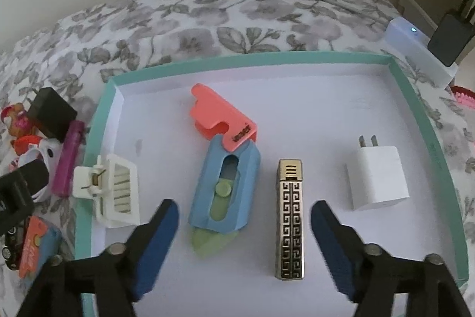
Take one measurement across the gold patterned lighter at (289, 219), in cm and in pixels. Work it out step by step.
Physical span ≈ 1.5 cm
Edges: (277, 219), (302, 219)
Apparent span = 302 − 277 = 25 px
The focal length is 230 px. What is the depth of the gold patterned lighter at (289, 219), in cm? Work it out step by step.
Depth = focal length × physical span ÷ apparent span = 230 × 1.5 ÷ 25 = 13.8 cm
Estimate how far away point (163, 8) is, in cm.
30.4
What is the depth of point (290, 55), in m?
0.20
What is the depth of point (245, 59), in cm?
19.9
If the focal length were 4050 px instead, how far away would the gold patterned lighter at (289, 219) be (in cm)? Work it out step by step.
Depth = focal length × physical span ÷ apparent span = 4050 × 1.5 ÷ 25 = 243.0 cm
